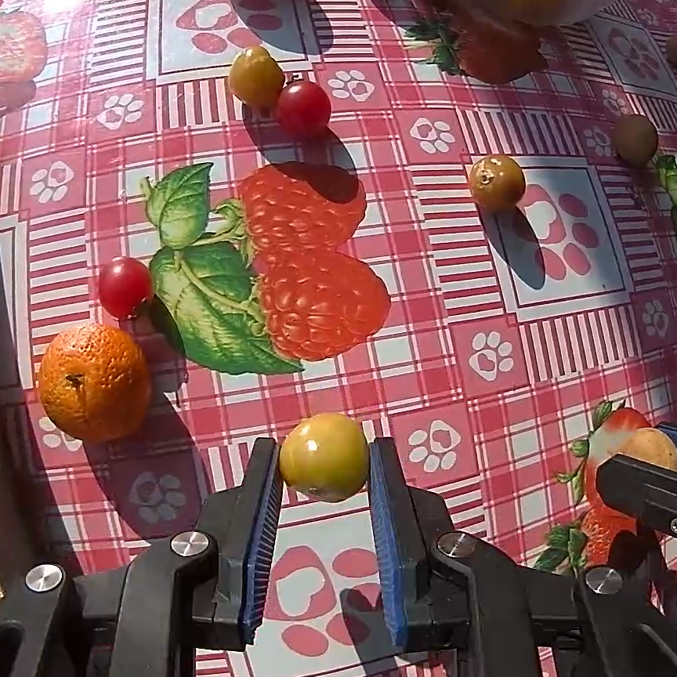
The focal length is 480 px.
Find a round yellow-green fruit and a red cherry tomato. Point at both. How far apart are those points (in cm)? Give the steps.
Round yellow-green fruit: at (323, 457), depth ≈ 10.8 cm
Red cherry tomato: at (125, 287), depth ≈ 14.3 cm
Difference across the image ≈ 7.6 cm
Depth difference = 14.3 − 10.8 = 3.5 cm
Total distance = √(difference across the image² + depth difference²) = √(7.6² + 3.5²) = 8.4 cm
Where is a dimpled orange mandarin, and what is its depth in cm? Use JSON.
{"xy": [95, 382], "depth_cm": 12.4}
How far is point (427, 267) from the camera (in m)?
0.175
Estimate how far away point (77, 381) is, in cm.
12.2
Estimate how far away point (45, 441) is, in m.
0.144
